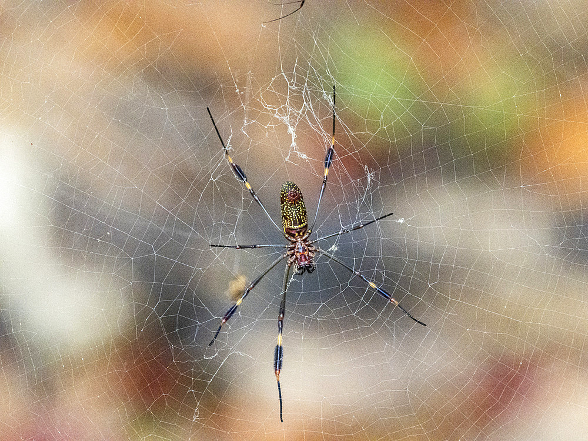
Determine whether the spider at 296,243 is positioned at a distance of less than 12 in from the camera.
yes
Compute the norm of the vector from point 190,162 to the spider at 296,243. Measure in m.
~0.046 m
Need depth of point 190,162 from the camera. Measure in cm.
13.5 cm.
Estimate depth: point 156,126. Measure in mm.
Close to 135 mm.
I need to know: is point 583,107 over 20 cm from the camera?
no
